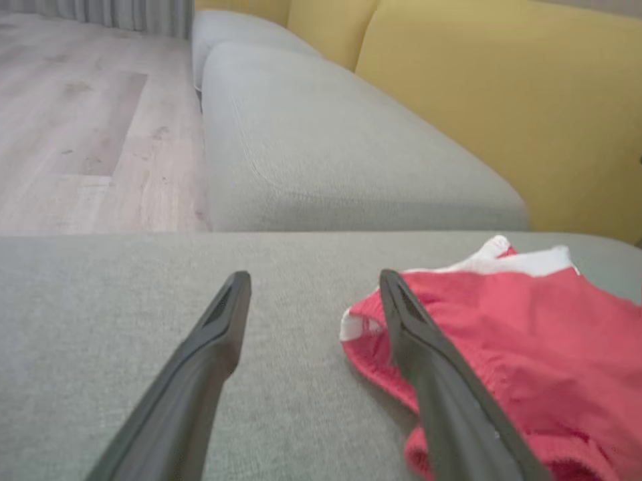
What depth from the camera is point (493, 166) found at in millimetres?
763

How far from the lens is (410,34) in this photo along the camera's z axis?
1080mm

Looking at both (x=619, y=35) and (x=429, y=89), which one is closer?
(x=619, y=35)

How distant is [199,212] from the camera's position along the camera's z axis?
90.2 centimetres

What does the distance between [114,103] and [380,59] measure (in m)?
1.105

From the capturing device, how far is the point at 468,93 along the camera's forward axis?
844 mm

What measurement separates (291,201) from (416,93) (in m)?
0.783

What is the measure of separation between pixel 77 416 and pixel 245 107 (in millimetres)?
613

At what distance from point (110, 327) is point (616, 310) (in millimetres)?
356

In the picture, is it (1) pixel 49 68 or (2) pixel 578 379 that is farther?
(1) pixel 49 68

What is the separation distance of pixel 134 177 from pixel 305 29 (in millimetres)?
1478

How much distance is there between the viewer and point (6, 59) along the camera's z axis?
150.0 cm

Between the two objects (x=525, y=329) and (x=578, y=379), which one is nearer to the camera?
(x=578, y=379)

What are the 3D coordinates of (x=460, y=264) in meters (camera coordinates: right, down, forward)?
(0.120, 0.021, 0.284)

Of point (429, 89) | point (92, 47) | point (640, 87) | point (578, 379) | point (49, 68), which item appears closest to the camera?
point (578, 379)

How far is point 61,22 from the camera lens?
2367 mm

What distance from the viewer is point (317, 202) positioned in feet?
1.495

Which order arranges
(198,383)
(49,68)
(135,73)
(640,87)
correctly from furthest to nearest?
(135,73), (49,68), (640,87), (198,383)

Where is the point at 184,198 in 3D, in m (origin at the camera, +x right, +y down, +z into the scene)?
(-0.392, -0.122, 0.942)

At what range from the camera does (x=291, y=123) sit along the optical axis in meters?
0.576

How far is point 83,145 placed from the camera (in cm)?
103.9

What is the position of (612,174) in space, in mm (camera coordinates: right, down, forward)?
(513, -117, 574)

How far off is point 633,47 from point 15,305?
874 millimetres
